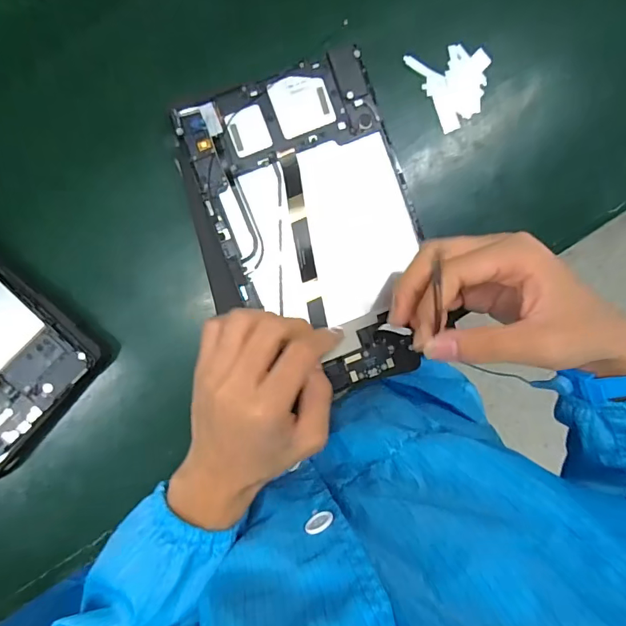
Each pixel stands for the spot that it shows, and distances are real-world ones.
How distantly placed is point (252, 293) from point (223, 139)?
0.117 meters

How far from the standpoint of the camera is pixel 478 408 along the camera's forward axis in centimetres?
53.9

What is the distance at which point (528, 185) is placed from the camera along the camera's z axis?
39.8 cm

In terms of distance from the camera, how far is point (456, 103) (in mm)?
387

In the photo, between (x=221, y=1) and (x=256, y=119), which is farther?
(x=221, y=1)

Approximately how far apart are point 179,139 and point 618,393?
36.3 cm

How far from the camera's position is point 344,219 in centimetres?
36.0

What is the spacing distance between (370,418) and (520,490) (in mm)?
142

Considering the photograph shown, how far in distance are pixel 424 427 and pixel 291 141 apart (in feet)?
0.786

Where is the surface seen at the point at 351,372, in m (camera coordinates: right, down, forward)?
(0.031, 0.049, 0.360)

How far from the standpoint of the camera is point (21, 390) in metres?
0.338

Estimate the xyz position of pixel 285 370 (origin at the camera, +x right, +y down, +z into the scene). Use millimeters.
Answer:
(-18, 38, 281)

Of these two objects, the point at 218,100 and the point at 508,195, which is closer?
the point at 218,100

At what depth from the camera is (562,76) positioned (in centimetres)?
39.1

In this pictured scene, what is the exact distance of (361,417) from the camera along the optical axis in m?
0.383

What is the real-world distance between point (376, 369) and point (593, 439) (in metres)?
0.167

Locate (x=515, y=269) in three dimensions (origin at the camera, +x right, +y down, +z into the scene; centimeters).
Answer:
(12.0, -2.5, 27.4)

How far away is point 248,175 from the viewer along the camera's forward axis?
35.5 cm

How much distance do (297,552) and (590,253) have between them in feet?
3.959

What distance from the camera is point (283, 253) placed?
1.171 feet
